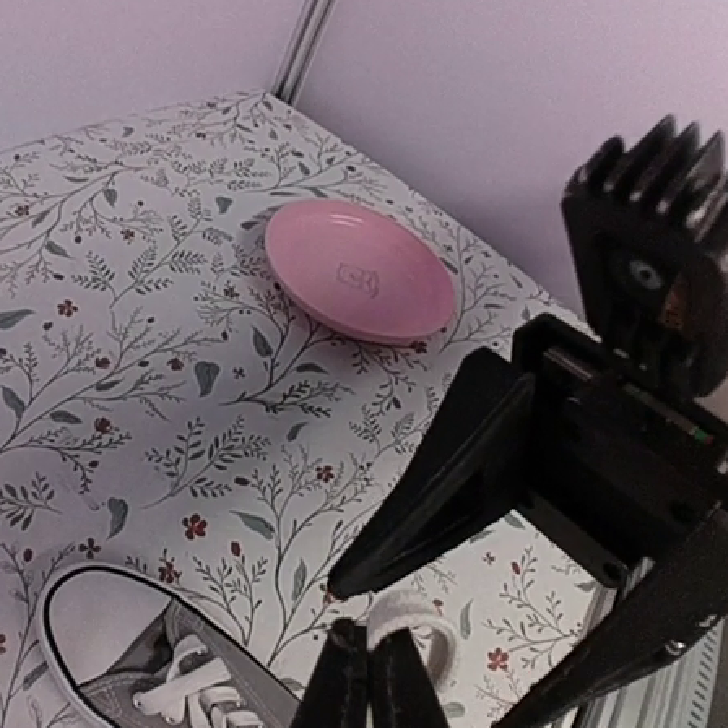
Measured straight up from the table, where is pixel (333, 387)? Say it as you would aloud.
zero inches
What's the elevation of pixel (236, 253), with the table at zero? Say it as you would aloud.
zero inches
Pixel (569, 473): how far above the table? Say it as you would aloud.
nine inches
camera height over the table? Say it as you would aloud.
thirteen inches
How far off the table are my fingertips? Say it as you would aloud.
nine inches
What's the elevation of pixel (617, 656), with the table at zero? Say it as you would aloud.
nine inches
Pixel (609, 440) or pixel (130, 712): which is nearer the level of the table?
pixel (130, 712)
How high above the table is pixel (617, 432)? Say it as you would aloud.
ten inches
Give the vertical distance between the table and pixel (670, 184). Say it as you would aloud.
twelve inches
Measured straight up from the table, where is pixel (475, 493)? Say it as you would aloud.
eight inches
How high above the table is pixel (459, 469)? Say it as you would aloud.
nine inches
